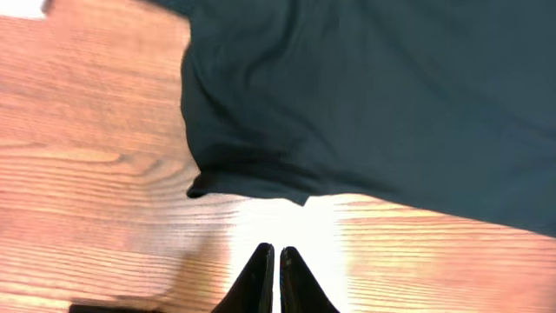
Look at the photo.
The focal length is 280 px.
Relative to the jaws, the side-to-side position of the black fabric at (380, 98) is 10.8cm to the right.
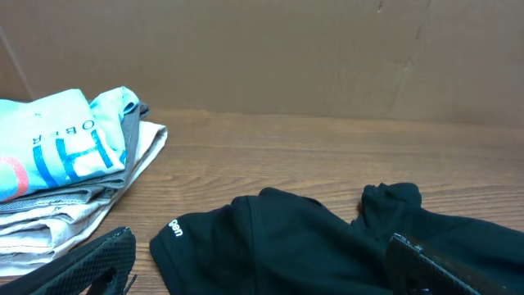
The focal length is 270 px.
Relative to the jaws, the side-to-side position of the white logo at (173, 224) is 9.3cm to the left.
